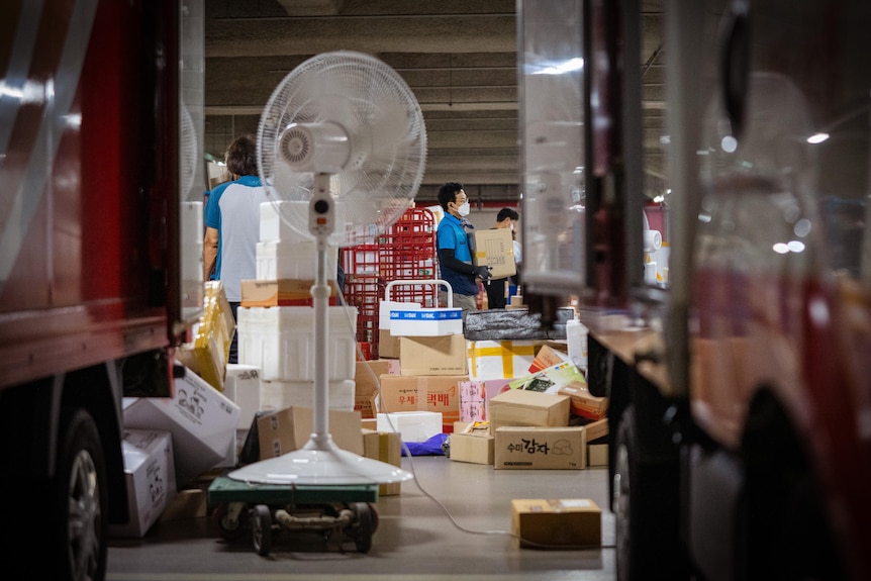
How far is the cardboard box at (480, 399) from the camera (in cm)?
779.7
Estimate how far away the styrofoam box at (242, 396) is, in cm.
637.1
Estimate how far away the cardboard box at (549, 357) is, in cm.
803.1
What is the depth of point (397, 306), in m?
10.160
